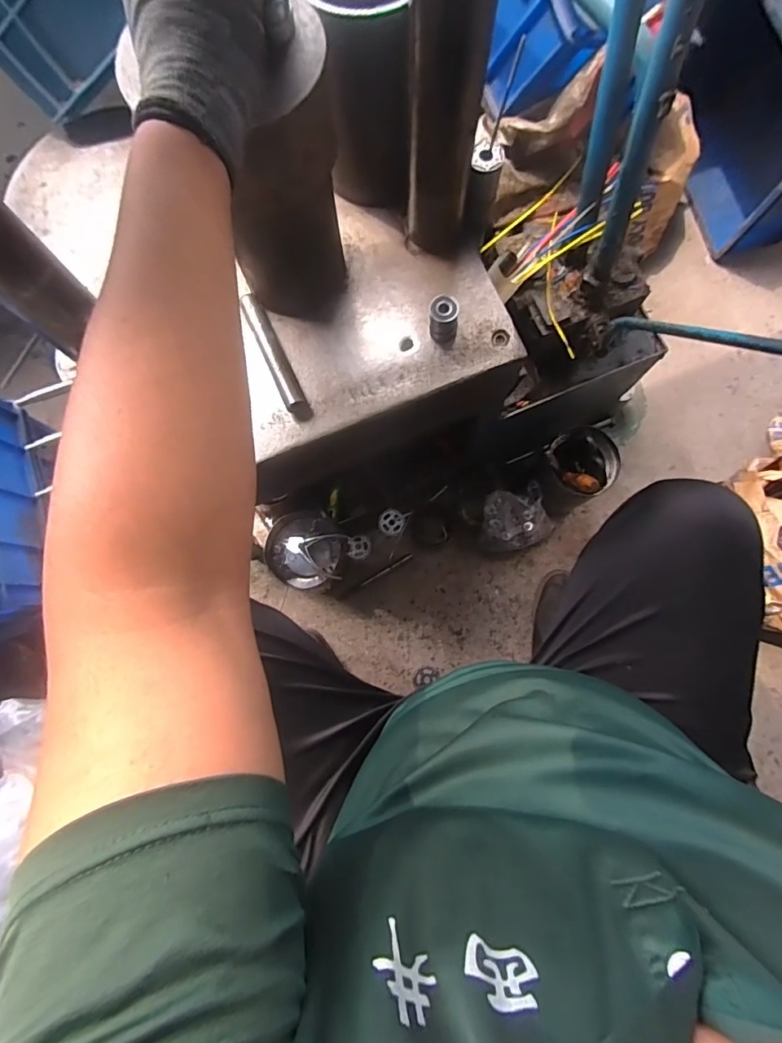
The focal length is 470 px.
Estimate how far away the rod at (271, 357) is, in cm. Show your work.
Edge pixels: (245, 294), (304, 421)
True size ≈ 15.2 cm
Size in the image = √((304 − 245)² + (421 − 294)²) = 140 px
Depth = focal length × true size ÷ size in the image = 470 × 15.2 ÷ 140 = 51.0 cm
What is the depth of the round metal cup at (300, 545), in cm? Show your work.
Edge pixels: (263, 549), (347, 549)
True size ≈ 13.8 cm
Size in the image = 347 − 263 = 84 px
Depth = focal length × true size ÷ size in the image = 470 × 13.8 ÷ 84 = 77.2 cm
